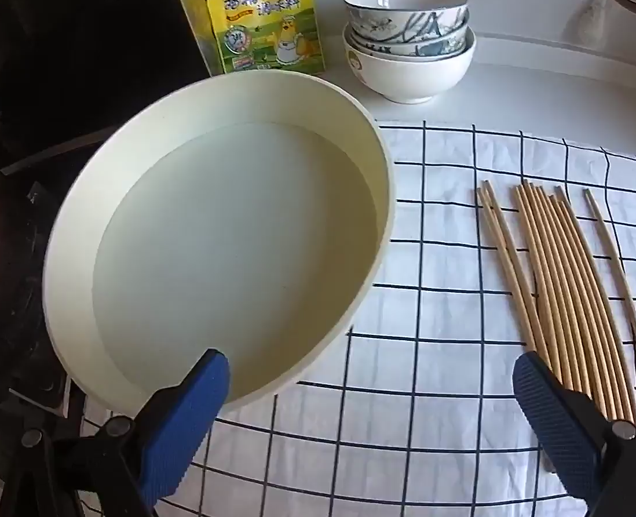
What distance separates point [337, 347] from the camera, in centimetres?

24.6 cm

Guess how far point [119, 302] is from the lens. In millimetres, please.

268 mm

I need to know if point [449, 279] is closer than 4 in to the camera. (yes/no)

no

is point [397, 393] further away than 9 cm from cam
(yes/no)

yes

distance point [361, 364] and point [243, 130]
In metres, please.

0.241 m

